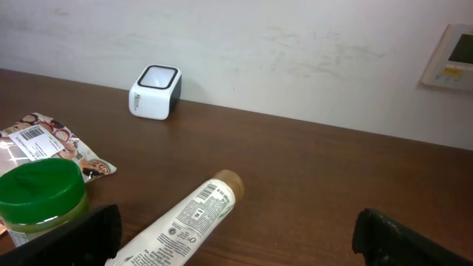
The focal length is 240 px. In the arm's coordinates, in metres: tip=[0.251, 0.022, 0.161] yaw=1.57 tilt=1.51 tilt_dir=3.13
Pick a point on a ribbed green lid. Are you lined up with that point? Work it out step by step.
Ribbed green lid: pixel (43, 185)
Where the gripper would land if lowered vertically: below the image
Offset right in the image ≈ -0.166 m
Offset up in the image ≈ 0.099 m
Image right, in the arm's axes = (cos(yaw), sin(yaw)) = (cos(1.57), sin(1.57)) = (0.001, 1.000)
Image up, in the arm's axes = (-sin(yaw), cos(yaw)) = (-1.000, 0.001)
Move = offset right × image right + offset up × image up = -0.166 × (0.001, 1.000) + 0.099 × (-1.000, 0.001) = (-0.099, -0.166) m
Target = tip + move = (0.251, 0.022) + (-0.099, -0.166) = (0.152, -0.144) m
Length of the move = √((-0.099)² + (-0.166)²) = 0.193 m
Lined up (within 0.02 m)? 0.193 ≥ 0.02, so no
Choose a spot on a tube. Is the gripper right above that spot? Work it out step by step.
Tube: pixel (165, 244)
Where the gripper would land if lowered vertically: below the image
Offset right in the image ≈ -0.053 m
Offset up in the image ≈ 0.084 m
Image right, in the arm's axes = (cos(yaw), sin(yaw)) = (cos(1.57), sin(1.57)) = (0.001, 1.000)
Image up, in the arm's axes = (-sin(yaw), cos(yaw)) = (-1.000, 0.001)
Move = offset right × image right + offset up × image up = -0.053 × (0.001, 1.000) + 0.084 × (-1.000, 0.001) = (-0.084, -0.053) m
Target = tip + move = (0.251, 0.022) + (-0.084, -0.053) = (0.167, -0.031) m
Length of the move = √((-0.084)² + (-0.053)²) = 0.099 m
Lined up (within 0.02 m)? 0.099 ≥ 0.02, so no
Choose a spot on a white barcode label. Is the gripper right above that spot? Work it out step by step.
White barcode label: pixel (40, 145)
Where the gripper would land if lowered vertically: below the image
Offset right in the image ≈ -0.264 m
Offset up in the image ≈ 0.219 m
Image right, in the arm's axes = (cos(yaw), sin(yaw)) = (cos(1.57), sin(1.57)) = (0.001, 1.000)
Image up, in the arm's axes = (-sin(yaw), cos(yaw)) = (-1.000, 0.001)
Move = offset right × image right + offset up × image up = -0.264 × (0.001, 1.000) + 0.219 × (-1.000, 0.001) = (-0.219, -0.264) m
Target = tip + move = (0.251, 0.022) + (-0.219, -0.264) = (0.032, -0.242) m
Length of the move = √((-0.219)² + (-0.264)²) = 0.343 m
Lined up (within 0.02 m)? 0.343 ≥ 0.02, so no
